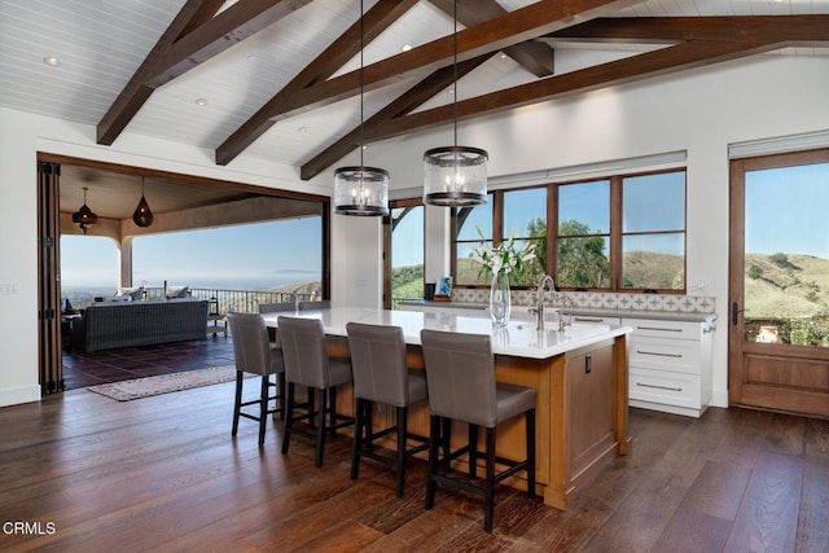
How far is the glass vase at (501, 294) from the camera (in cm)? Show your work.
Endpoints: (500, 269), (500, 326)
Actual span ≈ 39.1 cm
Span in pixels = 326 - 269 = 57 px
Focal length ≈ 500 px
Depth = focal length · actual span / span in pixels = 500 · 39.1 / 57 = 343.0 cm
